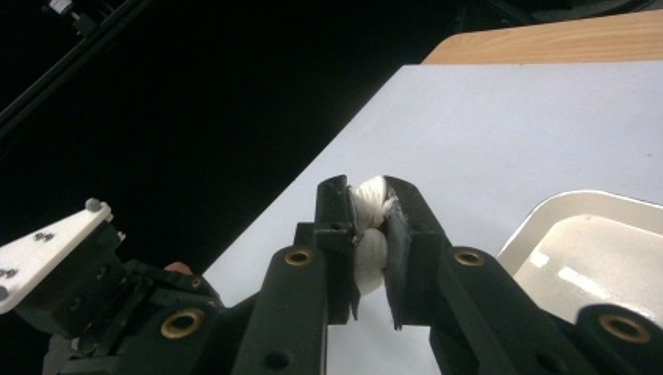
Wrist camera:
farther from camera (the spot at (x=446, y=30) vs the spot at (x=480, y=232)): The spot at (x=446, y=30)
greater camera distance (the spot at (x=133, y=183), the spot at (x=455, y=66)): The spot at (x=133, y=183)
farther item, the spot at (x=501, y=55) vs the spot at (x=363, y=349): The spot at (x=501, y=55)
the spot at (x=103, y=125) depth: 85 centimetres
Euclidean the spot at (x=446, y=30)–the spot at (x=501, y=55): 91 centimetres
